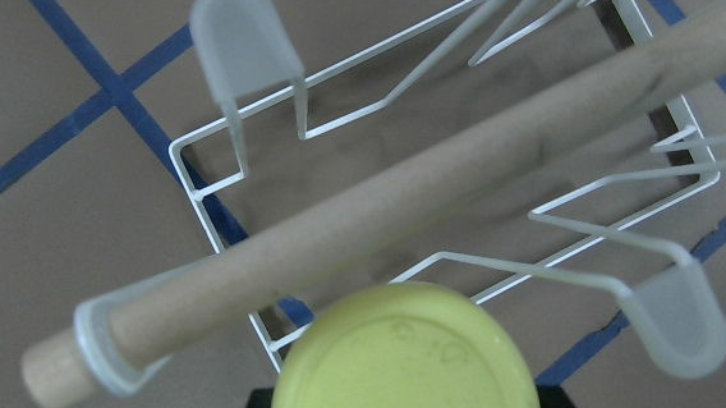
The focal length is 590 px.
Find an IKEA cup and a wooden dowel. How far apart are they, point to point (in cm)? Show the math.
IKEA cup: pixel (405, 399), depth ~ 13.1 cm
Wooden dowel: pixel (460, 156), depth ~ 11.1 cm
Offset across the image ~ 5.3 cm
Depth offset = 13.1 - 11.1 = 2.0 cm
Straight-line distance = sqrt(offset across the image**2 + depth offset**2) = sqrt(5.3**2 + 2.0**2) = 5.7 cm
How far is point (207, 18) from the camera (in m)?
0.124
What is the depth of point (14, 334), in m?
0.274
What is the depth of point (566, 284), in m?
0.287
